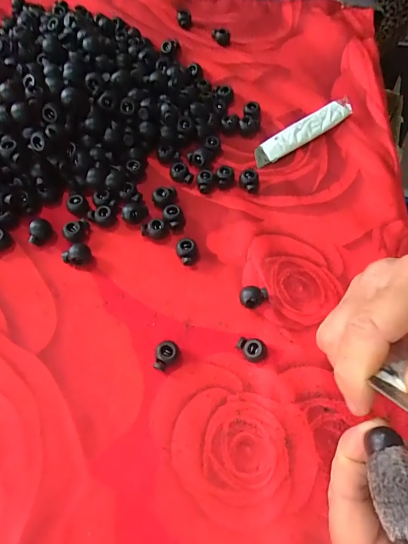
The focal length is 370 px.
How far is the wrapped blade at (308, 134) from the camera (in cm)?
32.4
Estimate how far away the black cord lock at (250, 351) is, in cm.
24.1
